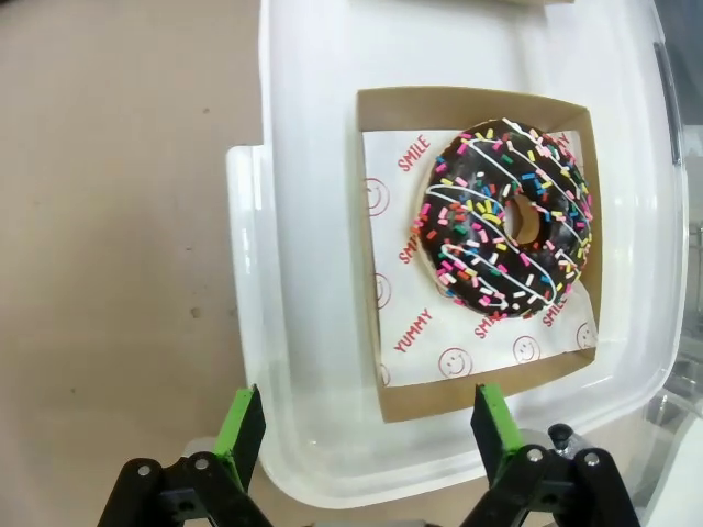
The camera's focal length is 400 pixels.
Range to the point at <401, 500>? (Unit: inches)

The point at <401, 500> sits about 8.5 in away.

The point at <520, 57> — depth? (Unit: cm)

19.3 cm from the camera.

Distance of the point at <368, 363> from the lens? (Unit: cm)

19.6 cm, roughly.

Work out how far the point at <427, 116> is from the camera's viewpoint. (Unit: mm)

Close to 170 mm.

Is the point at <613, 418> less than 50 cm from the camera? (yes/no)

yes

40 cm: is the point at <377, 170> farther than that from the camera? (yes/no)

no

